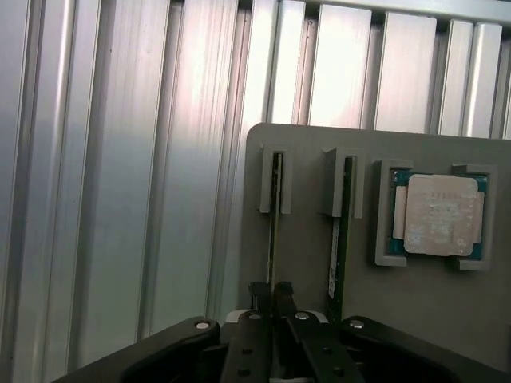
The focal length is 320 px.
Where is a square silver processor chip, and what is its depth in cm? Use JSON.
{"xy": [443, 216], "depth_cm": 16.7}
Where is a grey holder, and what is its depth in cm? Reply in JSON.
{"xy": [303, 240], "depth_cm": 17.7}
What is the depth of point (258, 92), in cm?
18.4
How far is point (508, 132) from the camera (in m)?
0.187
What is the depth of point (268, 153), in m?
0.157
